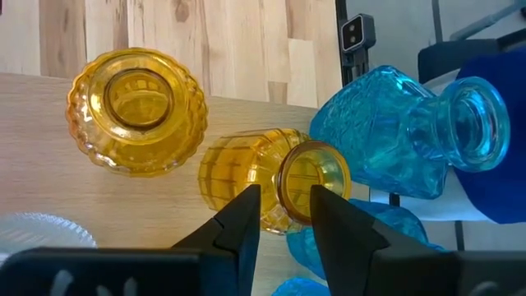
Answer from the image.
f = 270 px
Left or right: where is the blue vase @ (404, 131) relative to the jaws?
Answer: Right
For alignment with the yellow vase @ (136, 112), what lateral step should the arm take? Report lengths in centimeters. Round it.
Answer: 6 cm to the left
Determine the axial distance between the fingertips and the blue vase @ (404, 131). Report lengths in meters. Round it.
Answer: 0.04 m
